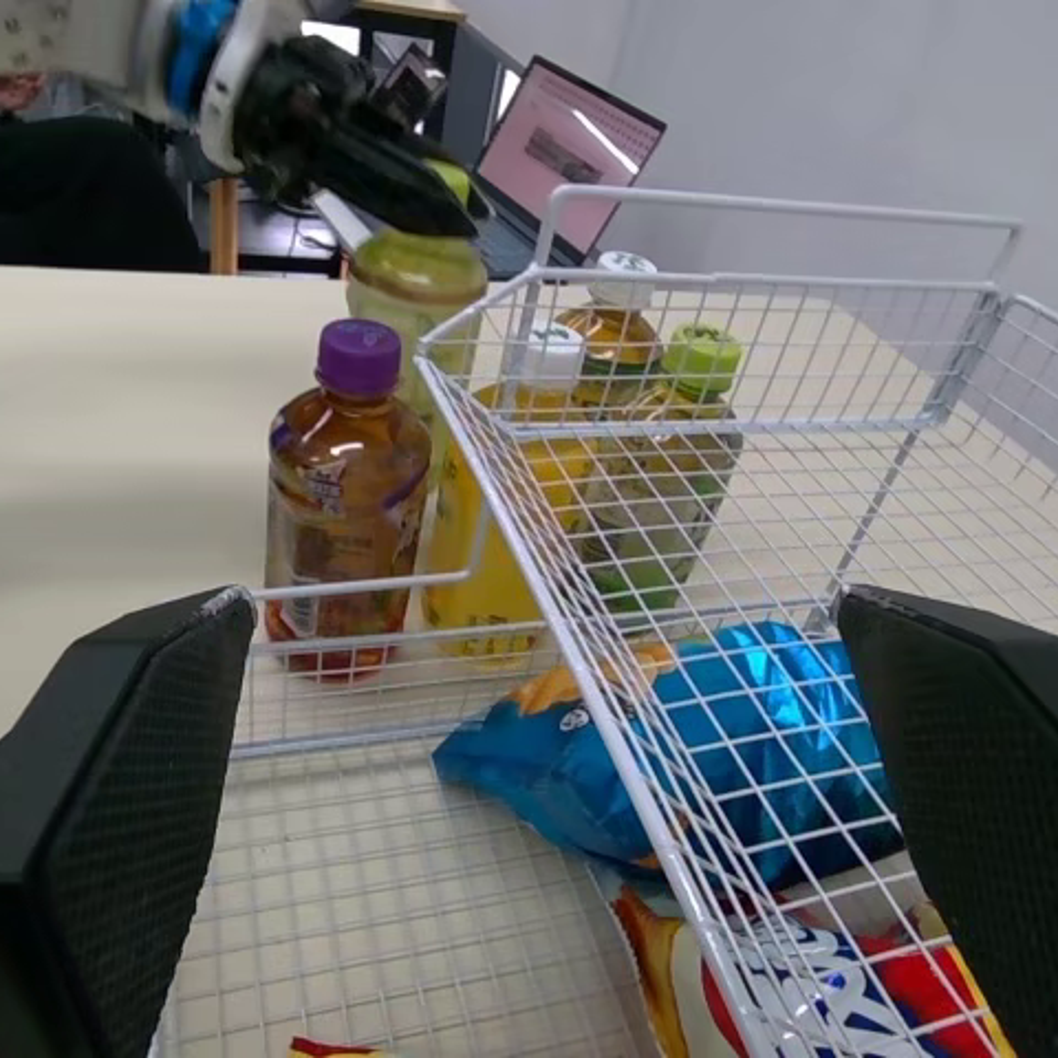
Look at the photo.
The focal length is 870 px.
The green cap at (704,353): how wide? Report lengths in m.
approx. 0.028 m
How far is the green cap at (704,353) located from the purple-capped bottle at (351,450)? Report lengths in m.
approx. 0.142 m
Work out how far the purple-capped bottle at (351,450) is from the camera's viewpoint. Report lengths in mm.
approx. 308 mm
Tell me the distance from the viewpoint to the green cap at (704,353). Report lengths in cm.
approx. 33.6 cm
